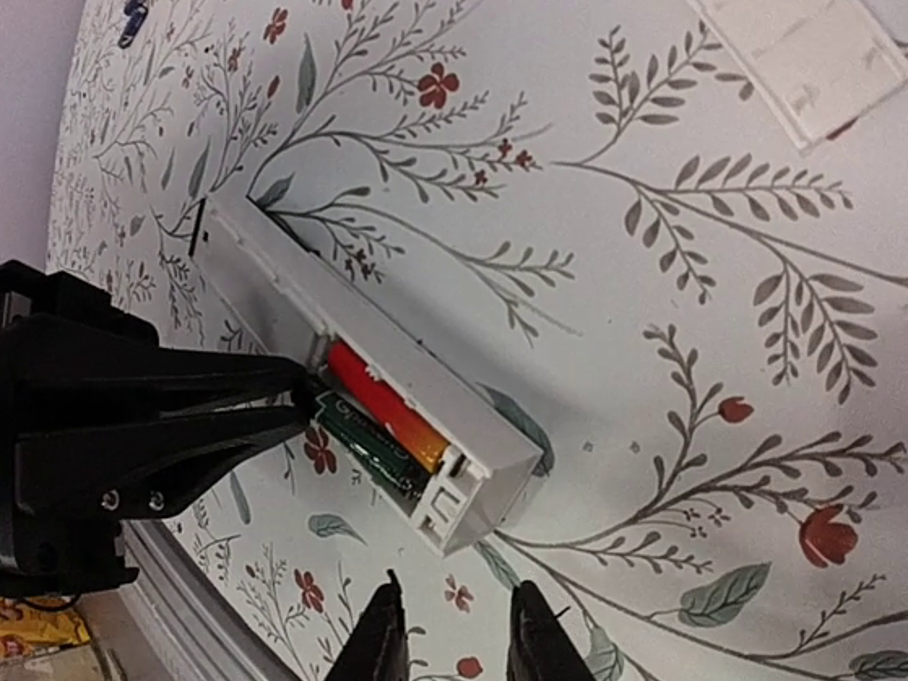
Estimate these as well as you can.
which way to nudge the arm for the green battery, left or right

left

